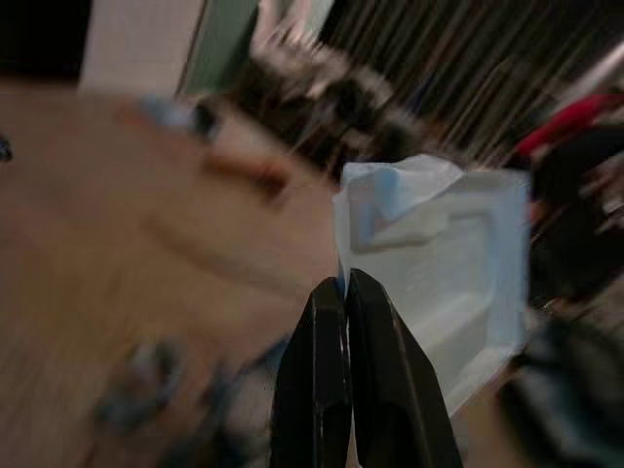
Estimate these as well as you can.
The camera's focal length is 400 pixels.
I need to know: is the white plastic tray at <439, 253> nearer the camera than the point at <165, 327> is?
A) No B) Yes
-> B
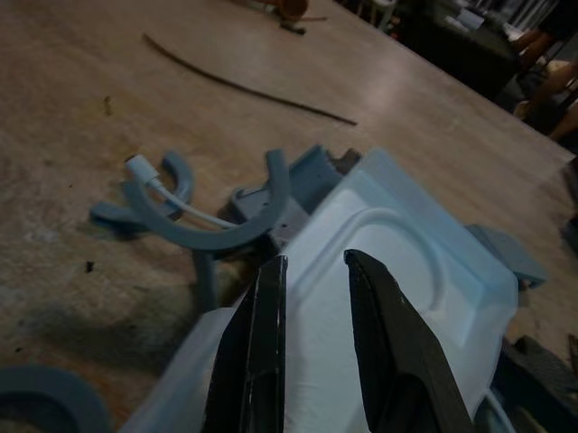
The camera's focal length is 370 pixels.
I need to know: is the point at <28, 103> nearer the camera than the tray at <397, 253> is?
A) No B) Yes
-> A
